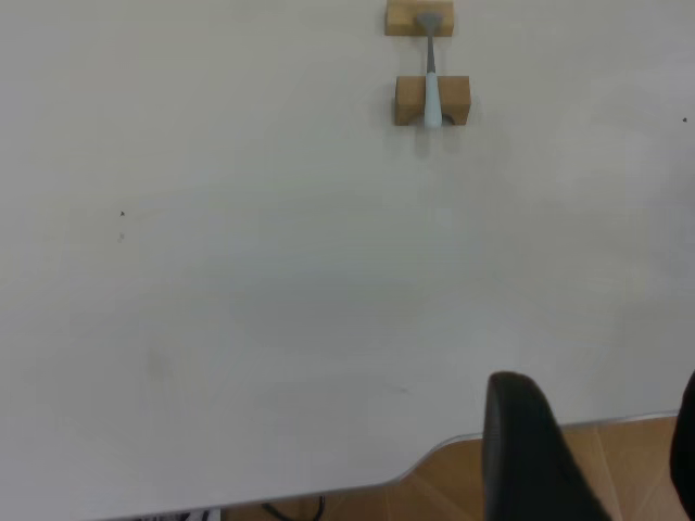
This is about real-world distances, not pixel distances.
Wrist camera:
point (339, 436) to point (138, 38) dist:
416 mm
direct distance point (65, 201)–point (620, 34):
513 mm
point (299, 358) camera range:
490 mm
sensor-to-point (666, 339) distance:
492 mm
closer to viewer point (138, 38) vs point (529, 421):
point (529, 421)
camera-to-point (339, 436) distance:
465 mm
